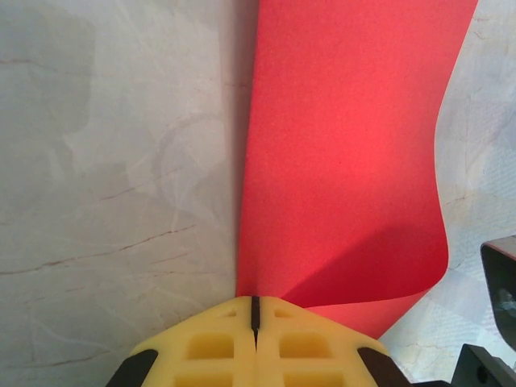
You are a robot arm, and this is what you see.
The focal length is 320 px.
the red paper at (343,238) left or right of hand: right
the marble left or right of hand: left
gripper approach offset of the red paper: 0.9 inches
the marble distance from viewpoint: 2.3 inches
